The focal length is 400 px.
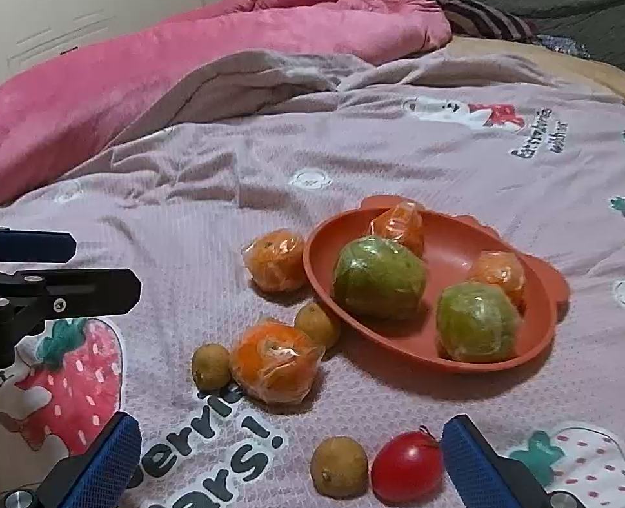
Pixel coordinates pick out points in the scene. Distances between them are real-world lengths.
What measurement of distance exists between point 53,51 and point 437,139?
7.797 ft

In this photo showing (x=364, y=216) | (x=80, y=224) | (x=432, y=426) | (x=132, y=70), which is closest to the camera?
(x=432, y=426)

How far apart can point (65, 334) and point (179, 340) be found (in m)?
0.092

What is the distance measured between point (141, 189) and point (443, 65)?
501 millimetres

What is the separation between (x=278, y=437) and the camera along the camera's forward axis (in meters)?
0.170

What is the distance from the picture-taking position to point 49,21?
163.0 centimetres

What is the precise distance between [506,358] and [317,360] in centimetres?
9.4

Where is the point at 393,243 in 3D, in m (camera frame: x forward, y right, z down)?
(0.220, 0.045, -0.007)

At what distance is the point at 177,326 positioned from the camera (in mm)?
221

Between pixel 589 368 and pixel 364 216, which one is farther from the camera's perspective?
pixel 364 216

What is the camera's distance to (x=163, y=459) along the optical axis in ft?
0.524

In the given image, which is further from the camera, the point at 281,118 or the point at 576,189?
the point at 281,118

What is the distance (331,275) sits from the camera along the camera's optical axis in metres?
0.238

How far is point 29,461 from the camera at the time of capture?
5.67 inches

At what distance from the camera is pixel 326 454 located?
0.151m

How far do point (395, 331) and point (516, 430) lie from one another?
0.285 ft

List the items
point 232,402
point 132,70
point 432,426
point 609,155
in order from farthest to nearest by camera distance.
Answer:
point 132,70 → point 609,155 → point 232,402 → point 432,426

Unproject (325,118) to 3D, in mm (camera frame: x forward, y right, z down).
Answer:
(428, 16, -153)

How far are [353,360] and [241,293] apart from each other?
0.082 meters

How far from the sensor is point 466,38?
1246 mm

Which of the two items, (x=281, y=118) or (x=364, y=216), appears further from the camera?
(x=281, y=118)

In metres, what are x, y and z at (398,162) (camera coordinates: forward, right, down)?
(0.344, 0.077, -0.084)

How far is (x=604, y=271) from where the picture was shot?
0.227 meters
